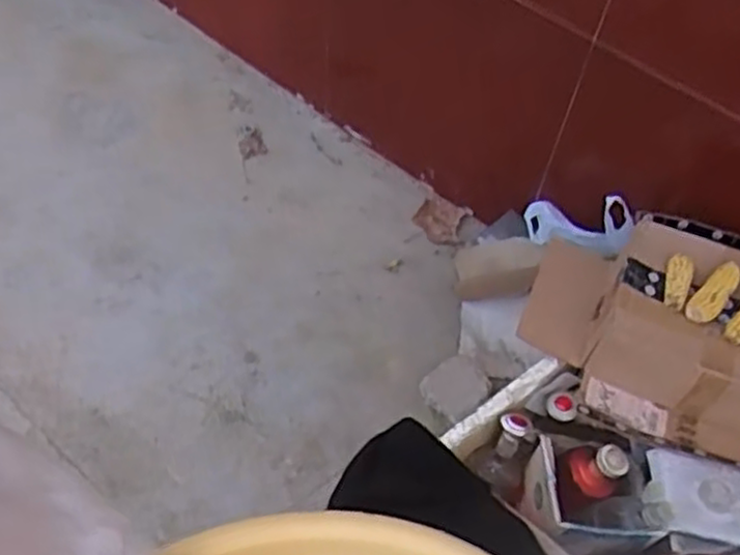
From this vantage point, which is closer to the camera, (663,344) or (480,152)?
(663,344)

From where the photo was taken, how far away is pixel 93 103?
189.9 centimetres

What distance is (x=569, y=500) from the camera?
3.900ft

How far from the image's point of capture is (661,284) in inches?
48.55

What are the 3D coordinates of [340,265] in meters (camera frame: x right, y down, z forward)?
(-0.067, -0.027, 1.749)

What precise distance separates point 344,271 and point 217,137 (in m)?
0.487

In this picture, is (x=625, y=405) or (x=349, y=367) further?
(x=349, y=367)

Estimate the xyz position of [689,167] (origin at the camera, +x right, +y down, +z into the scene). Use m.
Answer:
(0.673, -0.232, 1.628)

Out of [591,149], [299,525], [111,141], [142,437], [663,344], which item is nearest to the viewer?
[299,525]

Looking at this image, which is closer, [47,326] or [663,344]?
[663,344]

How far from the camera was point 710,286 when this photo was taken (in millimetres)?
1211

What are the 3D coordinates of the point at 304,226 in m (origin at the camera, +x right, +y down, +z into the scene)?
(-0.154, -0.120, 1.807)

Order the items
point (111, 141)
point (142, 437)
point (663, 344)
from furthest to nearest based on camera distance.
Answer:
1. point (111, 141)
2. point (142, 437)
3. point (663, 344)

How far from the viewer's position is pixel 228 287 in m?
1.679

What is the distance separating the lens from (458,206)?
1.857 m

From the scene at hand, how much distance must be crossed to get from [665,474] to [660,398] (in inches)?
4.93

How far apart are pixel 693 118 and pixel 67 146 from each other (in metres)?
1.377

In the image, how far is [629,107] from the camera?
152.6 centimetres

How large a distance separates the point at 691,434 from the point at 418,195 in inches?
34.68

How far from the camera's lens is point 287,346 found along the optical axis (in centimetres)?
160.1

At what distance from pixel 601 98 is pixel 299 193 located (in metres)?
0.723

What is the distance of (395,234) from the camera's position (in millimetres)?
1802

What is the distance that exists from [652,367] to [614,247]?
0.336 metres
